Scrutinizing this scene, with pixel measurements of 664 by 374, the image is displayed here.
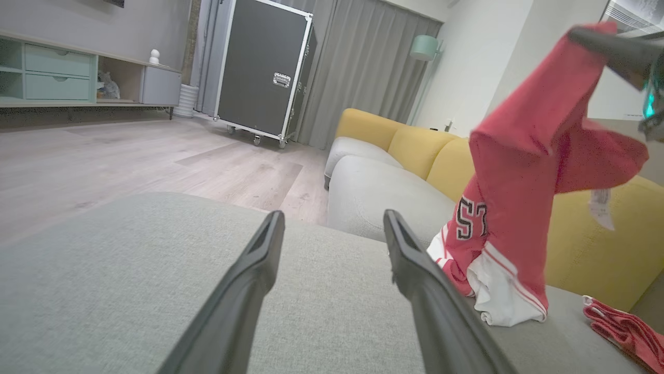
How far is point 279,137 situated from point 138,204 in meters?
2.294

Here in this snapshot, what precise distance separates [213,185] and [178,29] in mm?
2410

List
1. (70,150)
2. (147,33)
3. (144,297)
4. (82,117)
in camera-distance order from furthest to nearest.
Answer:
(147,33) > (82,117) > (70,150) > (144,297)

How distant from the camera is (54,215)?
0.801m

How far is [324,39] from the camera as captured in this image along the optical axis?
3.283 m

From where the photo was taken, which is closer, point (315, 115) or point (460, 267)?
point (460, 267)

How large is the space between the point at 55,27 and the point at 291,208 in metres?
1.964

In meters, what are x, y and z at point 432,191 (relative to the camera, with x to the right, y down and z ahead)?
(0.472, -0.027, 1.182)

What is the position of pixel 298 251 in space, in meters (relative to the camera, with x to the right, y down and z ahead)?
(-0.046, 0.076, 0.360)

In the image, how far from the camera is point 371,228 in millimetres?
670

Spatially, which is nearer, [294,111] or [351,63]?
[294,111]

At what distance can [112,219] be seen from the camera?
1.071 feet

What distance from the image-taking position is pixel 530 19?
158.5 centimetres

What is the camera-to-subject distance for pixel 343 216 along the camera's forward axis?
0.795 m

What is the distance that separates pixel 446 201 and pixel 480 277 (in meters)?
0.810

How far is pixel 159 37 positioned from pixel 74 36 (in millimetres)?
938

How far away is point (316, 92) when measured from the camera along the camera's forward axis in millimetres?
3478

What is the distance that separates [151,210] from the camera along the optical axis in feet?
1.213

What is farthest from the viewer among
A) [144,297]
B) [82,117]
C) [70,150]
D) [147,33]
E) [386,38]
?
[386,38]

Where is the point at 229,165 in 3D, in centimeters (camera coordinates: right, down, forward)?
(-71.5, -22.8, 178.5)

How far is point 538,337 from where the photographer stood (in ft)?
1.046

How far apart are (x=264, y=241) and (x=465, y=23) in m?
3.376
